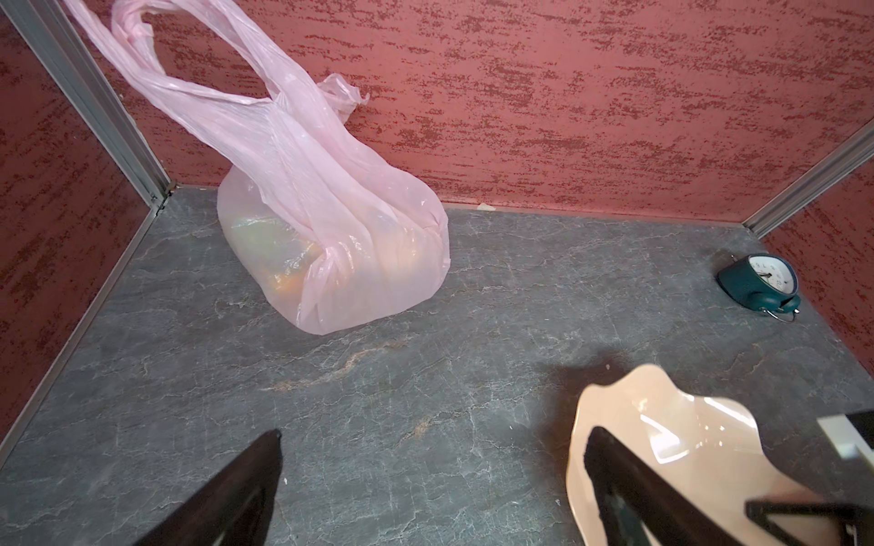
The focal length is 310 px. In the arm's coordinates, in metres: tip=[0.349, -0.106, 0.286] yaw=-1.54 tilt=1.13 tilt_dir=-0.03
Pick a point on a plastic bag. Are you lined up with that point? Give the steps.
Plastic bag: pixel (335, 224)
Where the gripper would land if lowered straight down: (393, 504)
Gap right in the picture ≈ -0.079 m
Gap up in the picture ≈ 0.205 m
Picture right, in the arm's axes = (cos(yaw), sin(yaw)) = (cos(-1.54), sin(-1.54)) = (0.031, -1.000)
Picture up, in the arm's axes = (-sin(yaw), cos(yaw)) = (1.000, 0.031)
Move = gap right × picture right + gap up × picture up = -0.079 × (0.031, -1.000) + 0.205 × (1.000, 0.031) = (0.203, 0.085) m
Goal = tip + move = (0.349, -0.106) + (0.203, 0.085) = (0.552, -0.021) m
Distance to move = √(0.203² + 0.085²) = 0.220 m
Lined up (within 0.02 m)? 0.220 ≥ 0.02, so no
